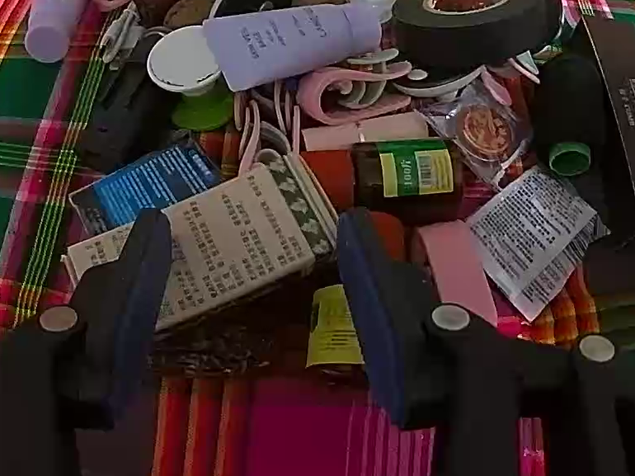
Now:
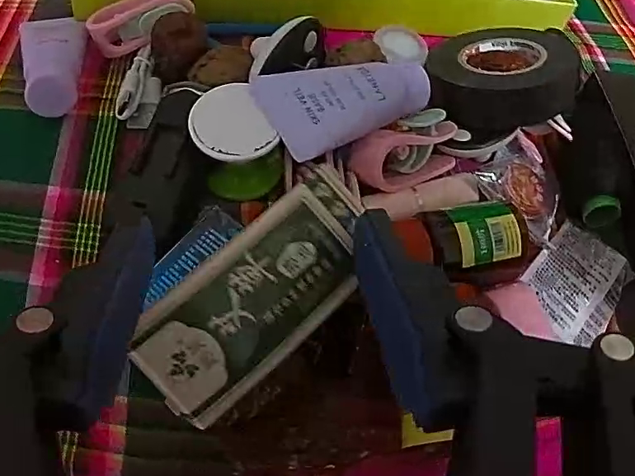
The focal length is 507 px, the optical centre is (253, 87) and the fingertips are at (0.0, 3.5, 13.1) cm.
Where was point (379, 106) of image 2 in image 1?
[321, 42]
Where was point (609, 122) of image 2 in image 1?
[592, 70]
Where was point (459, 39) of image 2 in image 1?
out of view
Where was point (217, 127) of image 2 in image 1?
[170, 63]
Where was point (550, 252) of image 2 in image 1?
[505, 196]
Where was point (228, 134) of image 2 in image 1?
[178, 68]
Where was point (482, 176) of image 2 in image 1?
[434, 115]
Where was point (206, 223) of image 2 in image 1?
[156, 146]
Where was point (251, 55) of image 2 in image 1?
[214, 2]
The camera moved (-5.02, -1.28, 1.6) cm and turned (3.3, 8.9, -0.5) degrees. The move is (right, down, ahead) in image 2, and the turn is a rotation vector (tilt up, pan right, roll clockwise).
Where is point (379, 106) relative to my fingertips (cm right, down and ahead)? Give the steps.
Same point in image 1: (321, 42)
Lens distortion: small
With the camera's turn undone = (321, 42) rotated by (-3.3, -8.9, 0.5) degrees = (242, 72)
Shift in x = 242 − 379 = -137 px
Pixels from centre = 242 − 253 = -11 px
Depth = (focal length × move right − pixels from centre × move ahead) ÷ shift = (507 × (-5.02) − (-11) × 1.6) ÷ (-137) = (-2545.14 − (-17.6)) ÷ (-137) = -2527.54 ÷ (-137) = 18.4 cm
Right of the camera = (x − centre x) × depth ÷ focal length = (379 − 253) × 18.4 ÷ 507 = 4.6 cm
Down from the camera = (y − centre y) × depth ÷ focal length = (106 − 87) × 18.4 ÷ 507 = 0.7 cm
From the fingertips = (right, down, depth) − fingertips = (4.6, 0.7, 18.4) − (0.0, 3.5, 13.1) = (4.6, -2.8, 5.3) cm
Would closing now pinch that exact spot? no
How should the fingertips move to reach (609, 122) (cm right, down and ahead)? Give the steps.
Same point in image 1: (592, 70)
Lens distortion: too large to triangulate
Estimated depth ≈ 20.2 cm
Right of the camera ≈ 17.3 cm
Down from the camera ≈ 1.7 cm
From the fingertips = (right, down, depth) − fingertips = (17.3, 1.7, 20.2) − (0.0, 3.5, 13.1) = (17.3, -1.8, 7.1) cm
Would closing now pinch that exact spot? no
